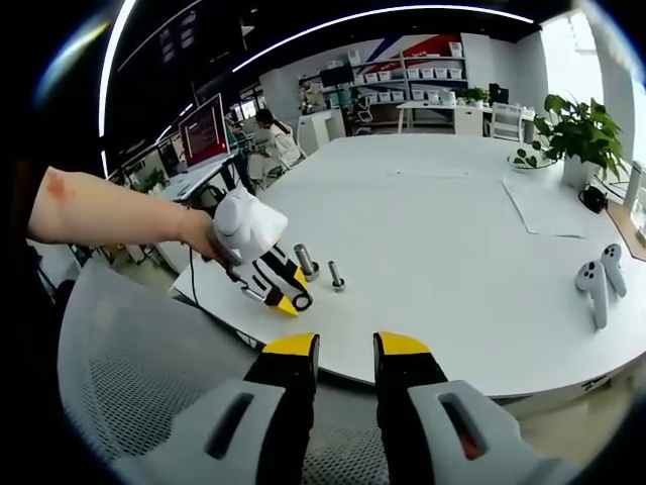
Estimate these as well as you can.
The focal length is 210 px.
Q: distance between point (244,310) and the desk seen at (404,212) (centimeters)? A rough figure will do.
Around 39 cm
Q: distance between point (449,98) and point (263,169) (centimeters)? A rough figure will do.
Around 282 cm
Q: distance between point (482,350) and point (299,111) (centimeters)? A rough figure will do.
Around 576 cm
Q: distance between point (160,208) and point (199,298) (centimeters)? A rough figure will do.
Around 27 cm
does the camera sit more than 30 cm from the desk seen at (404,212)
Yep
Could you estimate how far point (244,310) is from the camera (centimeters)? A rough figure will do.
Around 35 cm
